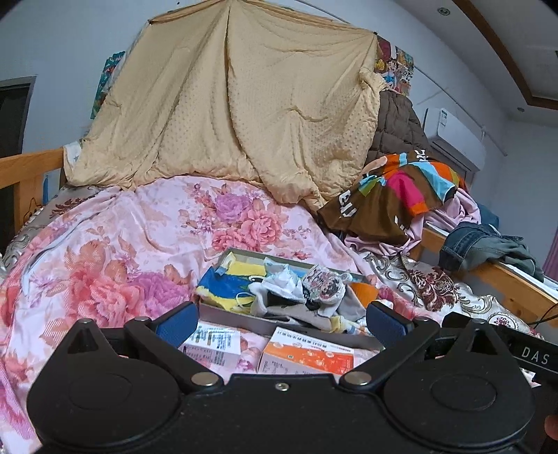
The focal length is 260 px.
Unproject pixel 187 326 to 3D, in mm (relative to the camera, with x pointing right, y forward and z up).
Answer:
(-47, 120, -43)

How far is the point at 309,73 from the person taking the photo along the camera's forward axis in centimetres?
112.9

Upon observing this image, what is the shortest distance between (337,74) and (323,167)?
588 millimetres

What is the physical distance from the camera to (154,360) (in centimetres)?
6.8

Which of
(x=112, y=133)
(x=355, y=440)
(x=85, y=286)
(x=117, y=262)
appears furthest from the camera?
(x=112, y=133)

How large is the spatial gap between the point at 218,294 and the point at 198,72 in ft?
3.106

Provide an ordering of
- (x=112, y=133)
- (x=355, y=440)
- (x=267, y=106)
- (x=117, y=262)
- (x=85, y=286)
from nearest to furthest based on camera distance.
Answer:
(x=355, y=440) → (x=85, y=286) → (x=117, y=262) → (x=112, y=133) → (x=267, y=106)

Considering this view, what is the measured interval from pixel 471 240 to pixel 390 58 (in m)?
1.450

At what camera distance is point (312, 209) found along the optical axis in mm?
920

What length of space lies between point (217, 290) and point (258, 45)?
120.0 cm

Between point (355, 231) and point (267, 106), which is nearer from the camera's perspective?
point (355, 231)

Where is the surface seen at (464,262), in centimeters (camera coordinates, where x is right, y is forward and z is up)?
(47.8, 56.5, -5.7)

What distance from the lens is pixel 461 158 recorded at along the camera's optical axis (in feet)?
5.522

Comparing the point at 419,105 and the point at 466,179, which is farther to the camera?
the point at 466,179

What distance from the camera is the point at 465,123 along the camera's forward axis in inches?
69.22

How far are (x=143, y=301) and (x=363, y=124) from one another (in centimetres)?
97.1

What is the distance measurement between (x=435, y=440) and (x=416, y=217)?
2.767 feet

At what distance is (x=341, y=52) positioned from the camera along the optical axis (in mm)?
1176

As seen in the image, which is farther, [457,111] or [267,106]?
[457,111]

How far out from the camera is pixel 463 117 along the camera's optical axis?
5.674ft

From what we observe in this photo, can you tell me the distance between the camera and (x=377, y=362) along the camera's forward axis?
67 millimetres

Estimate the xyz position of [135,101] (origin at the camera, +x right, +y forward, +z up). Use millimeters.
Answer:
(-636, 884, 605)

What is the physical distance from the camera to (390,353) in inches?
2.80
